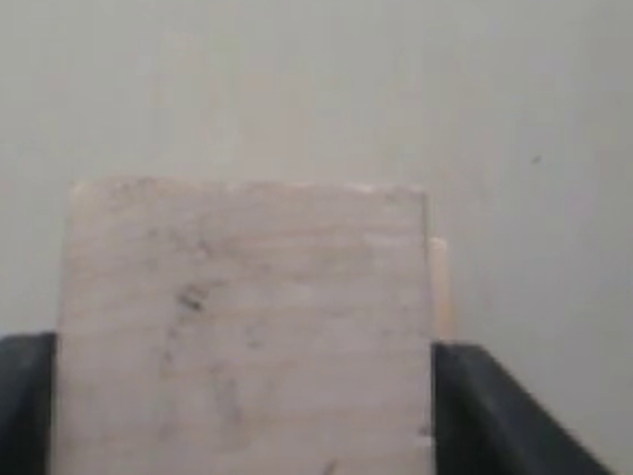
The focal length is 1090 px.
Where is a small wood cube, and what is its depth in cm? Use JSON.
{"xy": [240, 411], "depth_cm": 11.6}
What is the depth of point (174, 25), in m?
0.383
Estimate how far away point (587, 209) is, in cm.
35.0
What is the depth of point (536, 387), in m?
0.335
